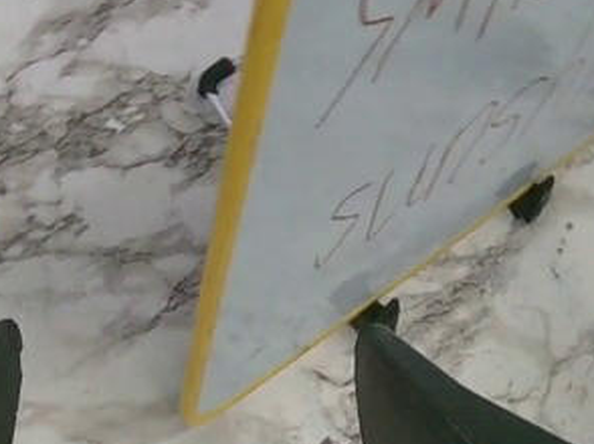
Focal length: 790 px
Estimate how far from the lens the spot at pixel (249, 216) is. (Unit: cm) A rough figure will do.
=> 23
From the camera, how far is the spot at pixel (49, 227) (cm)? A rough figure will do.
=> 37
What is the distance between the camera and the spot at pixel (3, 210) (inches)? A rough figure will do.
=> 14
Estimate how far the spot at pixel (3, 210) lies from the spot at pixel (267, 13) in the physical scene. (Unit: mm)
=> 237
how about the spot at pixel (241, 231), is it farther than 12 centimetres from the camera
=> yes
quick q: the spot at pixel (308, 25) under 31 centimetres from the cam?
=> yes
